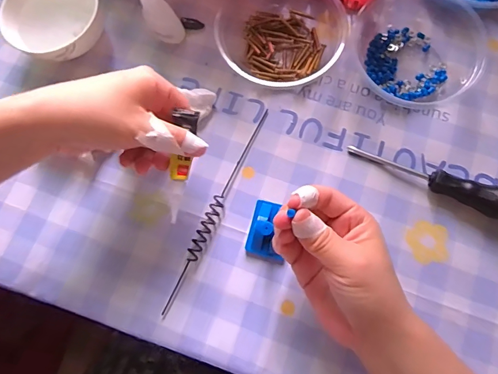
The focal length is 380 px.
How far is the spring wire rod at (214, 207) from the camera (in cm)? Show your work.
Edges: (267, 108), (161, 318)
Real size ≈ 20.7 cm
Apparent size = sqrt((267 - 161)^2 + (318 - 108)^2) = 235 px
Depth = focal length * real size / apparent size = 380 * 20.7 / 235 = 33.5 cm
